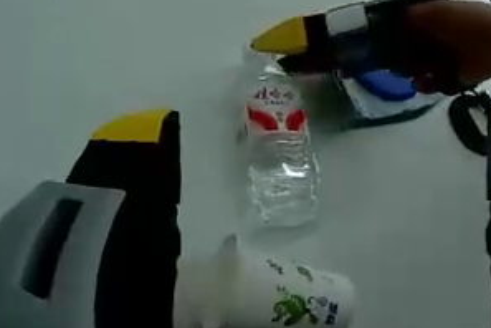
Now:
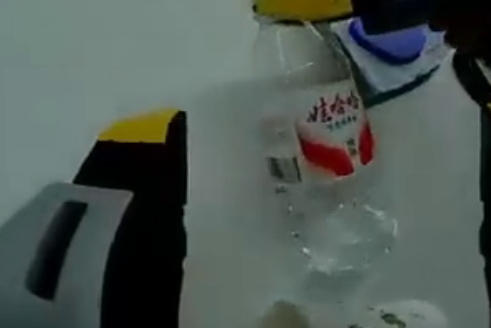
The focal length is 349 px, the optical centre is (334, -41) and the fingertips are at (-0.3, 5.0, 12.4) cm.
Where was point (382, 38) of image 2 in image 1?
[380, 77]
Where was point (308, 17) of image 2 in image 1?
[283, 53]
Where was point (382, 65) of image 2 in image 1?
[374, 98]
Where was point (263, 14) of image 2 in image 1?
[259, 50]
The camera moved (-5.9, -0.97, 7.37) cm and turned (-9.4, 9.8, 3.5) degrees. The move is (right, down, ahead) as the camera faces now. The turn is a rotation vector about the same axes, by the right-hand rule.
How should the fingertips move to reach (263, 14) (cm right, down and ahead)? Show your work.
Match in image 1: (259, 50)
Lens distortion: small
With the camera's turn undone = (259, 50) rotated by (9.4, -9.8, -3.5) degrees = (201, 0)
Shift in x = 201 - 263 = -62 px
Pixels from centre = 201 - 334 = -133 px
Depth = (focal length × move right - pixels from centre × move ahead) / shift = (349 × (-5.9) - (-133) × 7.37) / (-62) = (-2059.1 - (-980.21)) / (-62) = -1078.89 / (-62) = 17.4 cm
Right of the camera = (x - centre x) × depth / focal length = (263 - 334) × 17.4 / 349 = -3.5 cm
Down from the camera = (y - centre y) × depth / focal length = (14 - (-41)) × 17.4 / 349 = 2.7 cm
Offset = (right, down, depth) - fingertips = (-3.5, 2.7, 17.4) - (-0.3, 5.0, 12.4) = (-3.2, -2.3, 5.0) cm
Between the fingers? no
